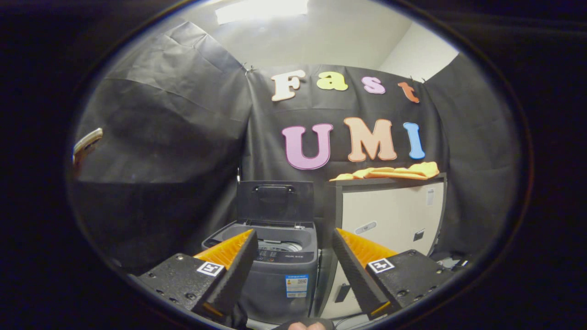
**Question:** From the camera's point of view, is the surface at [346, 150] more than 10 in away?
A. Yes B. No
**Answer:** A.

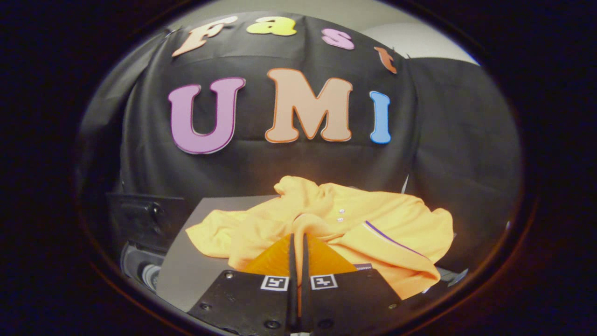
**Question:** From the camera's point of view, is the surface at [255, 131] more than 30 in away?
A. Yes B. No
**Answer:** B.

